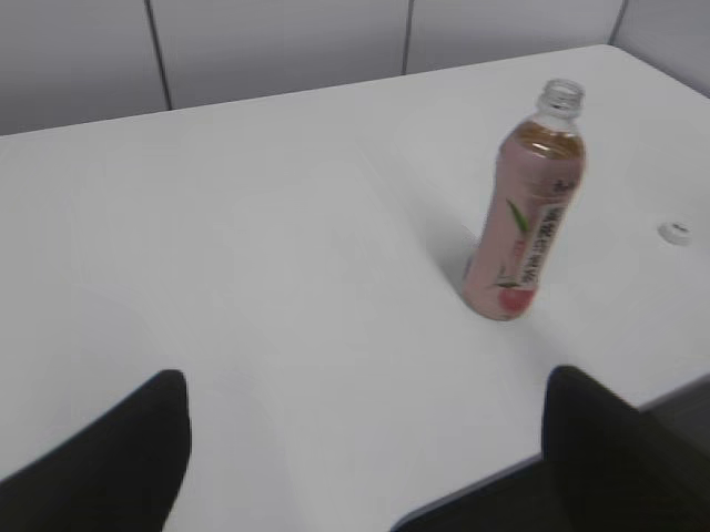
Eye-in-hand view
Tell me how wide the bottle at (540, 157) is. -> 2.1 in wide.
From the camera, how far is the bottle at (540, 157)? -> I'd estimate 15.0 in.
